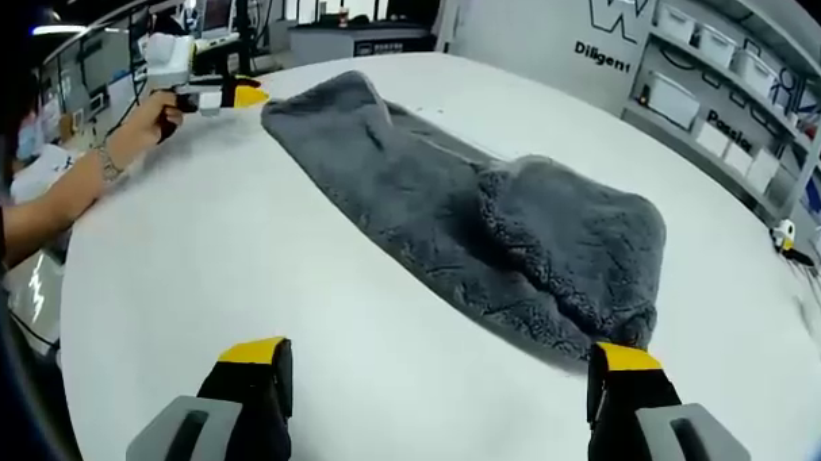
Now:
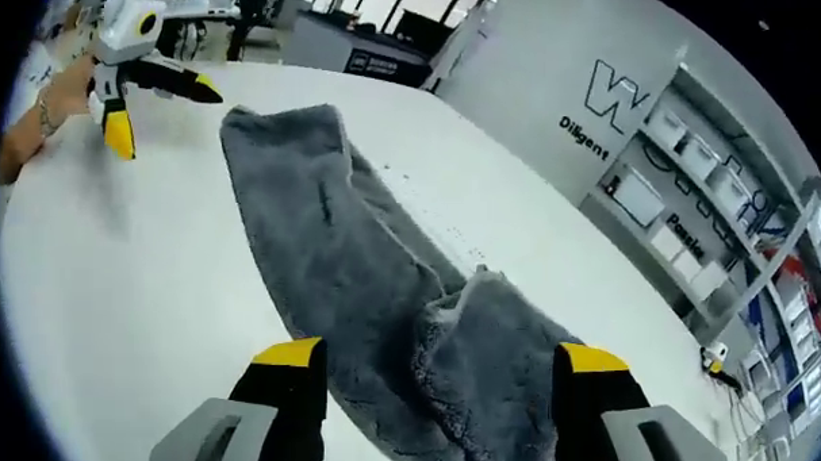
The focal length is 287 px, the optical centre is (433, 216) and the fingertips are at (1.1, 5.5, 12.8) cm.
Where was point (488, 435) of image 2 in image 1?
[575, 276]
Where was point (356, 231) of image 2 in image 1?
[407, 150]
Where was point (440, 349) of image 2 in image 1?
[504, 199]
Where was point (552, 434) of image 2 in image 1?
[637, 269]
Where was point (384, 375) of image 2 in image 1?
[463, 244]
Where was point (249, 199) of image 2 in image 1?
[304, 154]
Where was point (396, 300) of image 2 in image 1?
[459, 188]
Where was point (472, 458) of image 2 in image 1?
[565, 304]
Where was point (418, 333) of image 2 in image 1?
[480, 187]
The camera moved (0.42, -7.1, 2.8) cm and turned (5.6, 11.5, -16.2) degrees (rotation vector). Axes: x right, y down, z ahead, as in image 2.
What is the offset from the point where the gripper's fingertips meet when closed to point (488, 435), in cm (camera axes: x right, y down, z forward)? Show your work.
In image 1: (575, 276)
Lens distortion: too large to triangulate
Estimated depth: about 14.6 cm
Right of the camera: about 3.6 cm
Down from the camera: about 14.6 cm
From the fingertips = (right, down, depth) - fingertips = (3.6, 14.6, 14.6) - (1.1, 5.5, 12.8) = (2.5, 9.1, 1.8) cm
Between the fingers? no
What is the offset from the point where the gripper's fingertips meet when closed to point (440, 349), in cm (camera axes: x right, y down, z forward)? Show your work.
In image 1: (504, 199)
Lens distortion: too large to triangulate
Estimated depth: about 16.7 cm
Right of the camera: about 0.4 cm
Down from the camera: about 8.4 cm
From the fingertips = (right, down, depth) - fingertips = (0.4, 8.4, 16.7) - (1.1, 5.5, 12.8) = (-0.7, 2.9, 3.9) cm
Between the fingers? no
